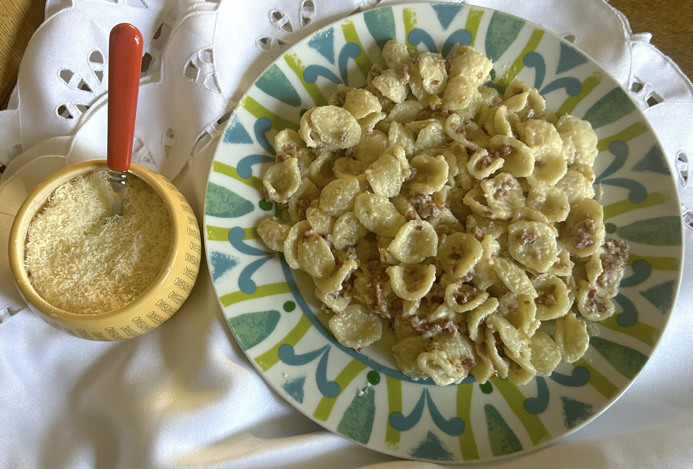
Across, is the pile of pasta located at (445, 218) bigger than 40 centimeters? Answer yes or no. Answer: No
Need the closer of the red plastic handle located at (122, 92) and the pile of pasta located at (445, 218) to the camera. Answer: red plastic handle
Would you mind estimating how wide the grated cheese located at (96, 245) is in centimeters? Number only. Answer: 8
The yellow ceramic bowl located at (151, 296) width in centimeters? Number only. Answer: 10
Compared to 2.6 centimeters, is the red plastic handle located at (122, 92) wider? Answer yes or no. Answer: No
